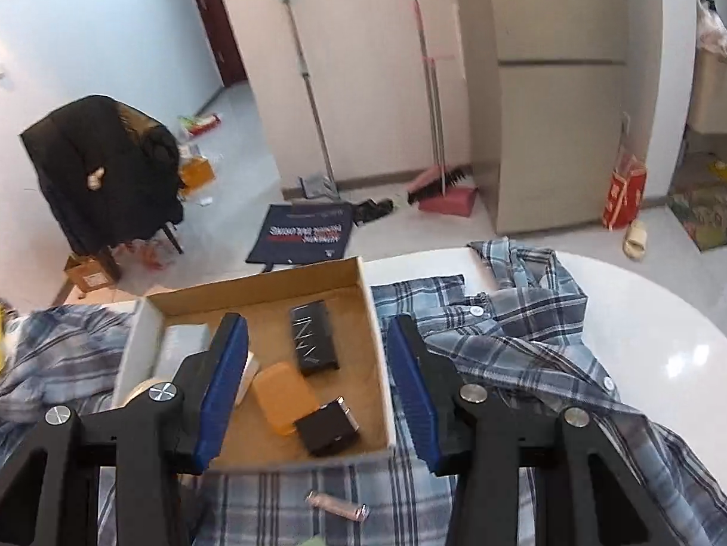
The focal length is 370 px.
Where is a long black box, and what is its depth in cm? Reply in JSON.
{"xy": [314, 346], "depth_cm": 30.5}
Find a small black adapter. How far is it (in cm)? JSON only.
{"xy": [327, 427], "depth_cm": 23.5}
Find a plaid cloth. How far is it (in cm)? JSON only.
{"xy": [524, 355], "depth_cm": 23.4}
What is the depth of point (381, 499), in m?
0.21
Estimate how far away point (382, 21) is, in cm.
129.0
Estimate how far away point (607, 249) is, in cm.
112.2
